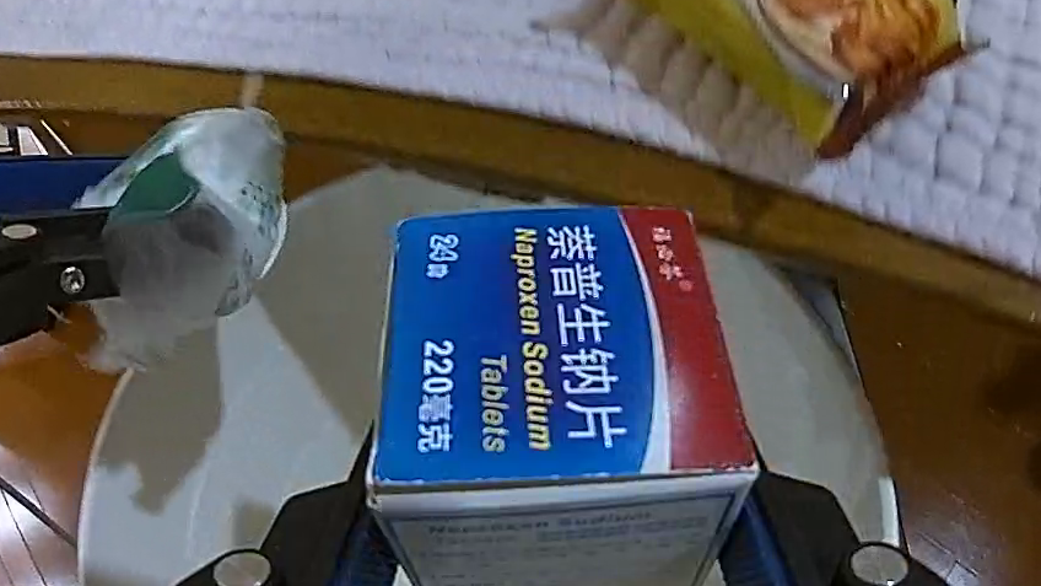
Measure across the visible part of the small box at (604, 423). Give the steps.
True span: about 4.3 cm
Endpoints: (375, 437), (742, 416)
Span in the image = sqrt((742 - 375)^2 + (437 - 416)^2) = 368 px
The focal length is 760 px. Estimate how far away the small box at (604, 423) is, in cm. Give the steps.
Distance = focal length * true span / span in the image = 760 * 4.3 / 368 = 8.9 cm
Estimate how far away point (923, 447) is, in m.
0.895
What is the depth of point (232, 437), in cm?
29.9
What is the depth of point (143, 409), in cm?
25.6
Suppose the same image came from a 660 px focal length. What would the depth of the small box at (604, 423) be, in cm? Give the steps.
Distance = focal length * true span / span in the image = 660 * 4.3 / 368 = 7.7 cm
